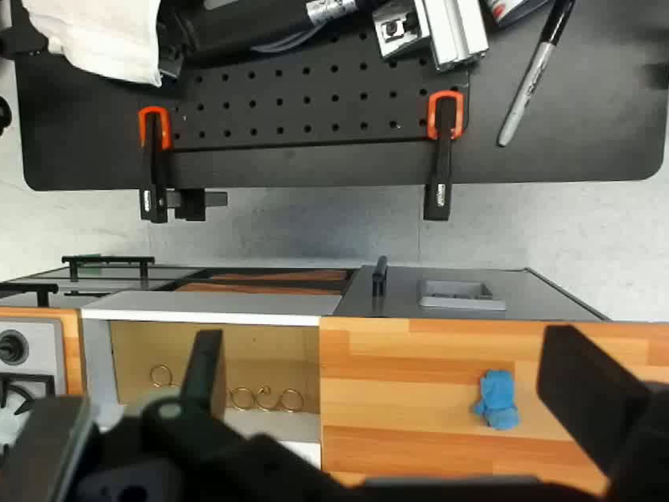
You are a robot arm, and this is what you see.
Query: To tow the toy toward the nearer side edge of the picture, do you pull it left?
Result: no
Query: Pulling the toy to centre it in the picture: is the leading edge its left or right side?
Result: left
